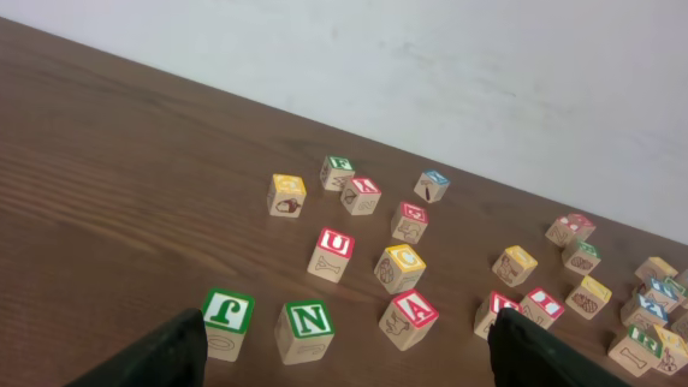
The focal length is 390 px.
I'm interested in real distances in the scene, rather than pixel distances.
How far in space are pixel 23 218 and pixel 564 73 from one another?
0.649 metres

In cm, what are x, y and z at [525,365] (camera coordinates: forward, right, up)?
(7.4, 3.5, -3.3)

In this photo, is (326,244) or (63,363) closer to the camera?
(63,363)

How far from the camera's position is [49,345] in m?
0.222

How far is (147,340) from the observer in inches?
2.99

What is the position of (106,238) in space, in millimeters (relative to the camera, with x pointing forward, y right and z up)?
(296, -181, -34)

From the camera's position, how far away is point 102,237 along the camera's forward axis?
0.295 m

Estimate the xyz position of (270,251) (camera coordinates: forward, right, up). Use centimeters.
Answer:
(34.2, -6.4, -5.1)

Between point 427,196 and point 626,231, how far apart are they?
0.413m

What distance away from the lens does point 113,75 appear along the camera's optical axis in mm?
516

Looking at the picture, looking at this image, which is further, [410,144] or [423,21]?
[410,144]

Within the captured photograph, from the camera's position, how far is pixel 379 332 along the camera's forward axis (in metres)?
0.308

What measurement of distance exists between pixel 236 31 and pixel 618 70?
1.804 ft

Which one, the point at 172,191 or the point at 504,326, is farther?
the point at 172,191

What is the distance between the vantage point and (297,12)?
1.740 ft

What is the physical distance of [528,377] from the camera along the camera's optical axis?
73 mm

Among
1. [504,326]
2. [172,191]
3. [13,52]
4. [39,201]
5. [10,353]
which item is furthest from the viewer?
[13,52]

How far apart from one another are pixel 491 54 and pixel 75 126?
1.717 ft

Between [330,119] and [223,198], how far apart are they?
0.276 metres

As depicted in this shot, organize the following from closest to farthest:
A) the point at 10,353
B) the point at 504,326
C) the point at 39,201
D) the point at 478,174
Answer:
1. the point at 504,326
2. the point at 10,353
3. the point at 39,201
4. the point at 478,174

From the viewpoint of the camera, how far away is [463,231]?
48.2 centimetres

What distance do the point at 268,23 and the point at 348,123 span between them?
182mm

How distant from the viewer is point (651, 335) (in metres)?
0.389
